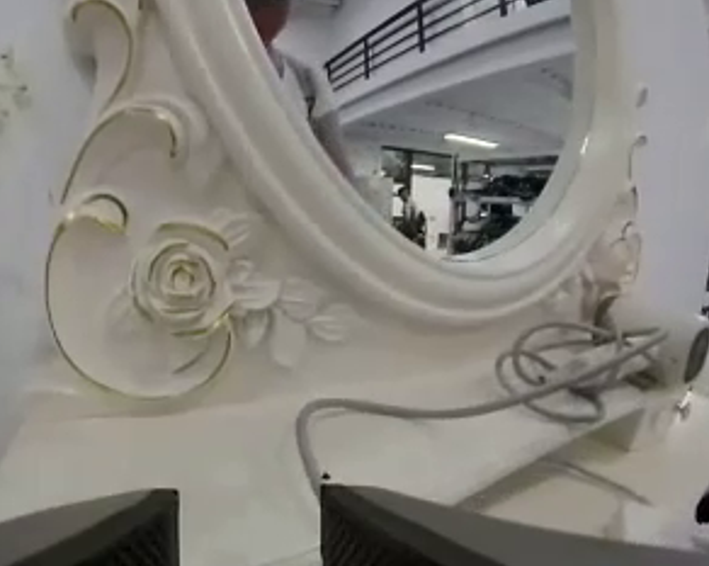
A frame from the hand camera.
- Tell me the distance from the viewpoint to pixel 370,263. (in mm) Return JSON.
- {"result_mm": 258}
- Compute the depth of pixel 122,61 in camera coordinates. (in mm) Return JSON.
- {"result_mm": 160}
- quick q: pixel 227,37 farther from cam than pixel 486,494? Return JSON.
- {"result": false}
- please estimate depth for pixel 496,438
(in mm) Return JSON.
- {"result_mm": 239}
- Which one is deeper in the image, pixel 185,20 or pixel 399,380? Return JSON.
- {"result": "pixel 399,380"}
- How far is pixel 185,20 to pixel 227,37 in mm? Return JSON.
- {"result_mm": 26}
